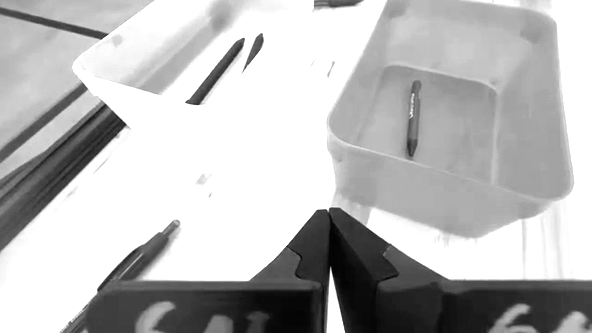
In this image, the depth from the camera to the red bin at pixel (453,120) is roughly 260 millimetres.
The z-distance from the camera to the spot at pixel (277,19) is 329 millimetres.
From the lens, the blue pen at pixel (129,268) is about 186 millimetres away.
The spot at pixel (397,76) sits 294 millimetres from the camera.
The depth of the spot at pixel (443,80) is 289 millimetres.
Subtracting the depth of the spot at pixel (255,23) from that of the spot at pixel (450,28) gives -73 millimetres.
